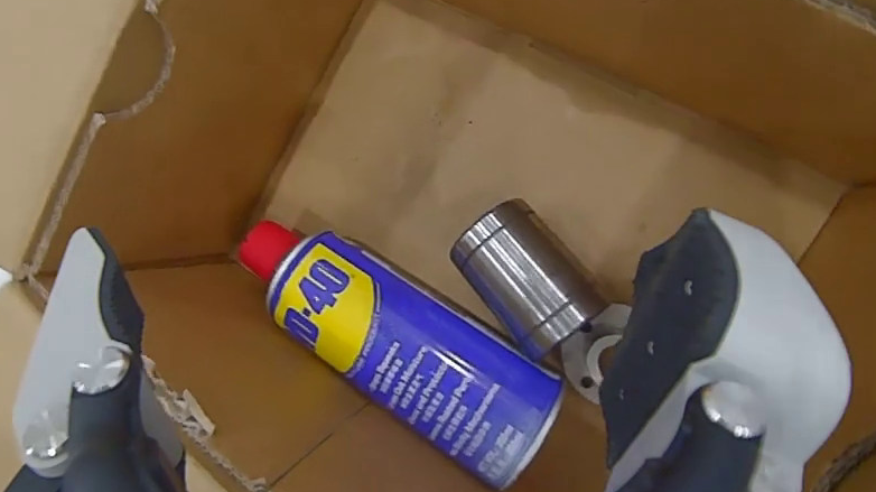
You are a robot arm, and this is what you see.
Q1. the spray can, width
(1) 3cm (2) 6cm
A1. (2) 6cm

Q2. the metal cylinder @ (x=533, y=285), width
(1) 1cm (2) 2cm (3) 3cm (4) 5cm
A2. (4) 5cm

Q3. Give me the longest visible dimension of the spray can.
(1) 19cm (2) 35cm
A3. (1) 19cm

Q4. What's the real length of the metal cylinder @ (x=533, y=285), longest dimension?
(1) 1cm (2) 7cm (3) 2cm (4) 3cm
A4. (2) 7cm

Q5. How far does the metal cylinder @ (x=533, y=285) lie from the point of view of this shot?
(1) 2cm (2) 5cm (3) 25cm (4) 11cm
A5. (3) 25cm

Q6. What is the distance between the metal cylinder @ (x=533, y=285) and the spray can @ (x=483, y=404), measured point to point?
(1) 6cm (2) 34cm (3) 11cm (4) 19cm
A6. (1) 6cm

